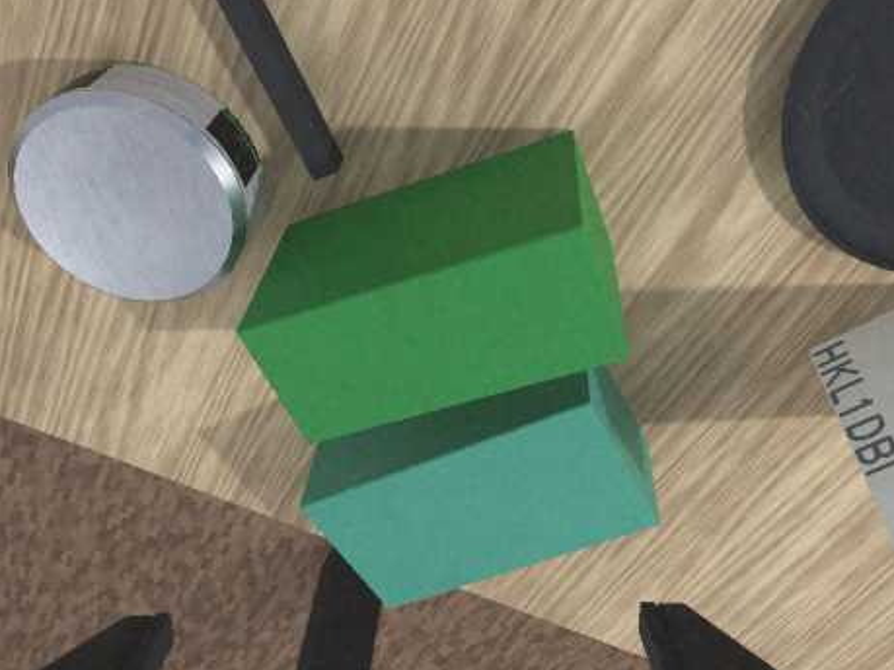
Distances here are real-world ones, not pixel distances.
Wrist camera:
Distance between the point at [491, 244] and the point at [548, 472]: 11.8 cm
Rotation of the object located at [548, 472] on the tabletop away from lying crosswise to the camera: 29°
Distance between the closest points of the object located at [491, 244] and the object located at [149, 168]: 1.1 cm
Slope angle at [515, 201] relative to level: 90°
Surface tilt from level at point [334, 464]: 90°
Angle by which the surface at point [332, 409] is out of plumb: 90°
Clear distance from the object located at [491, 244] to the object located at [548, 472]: 3.2 cm
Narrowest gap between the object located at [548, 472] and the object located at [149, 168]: 9.6 cm
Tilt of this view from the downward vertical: 35°
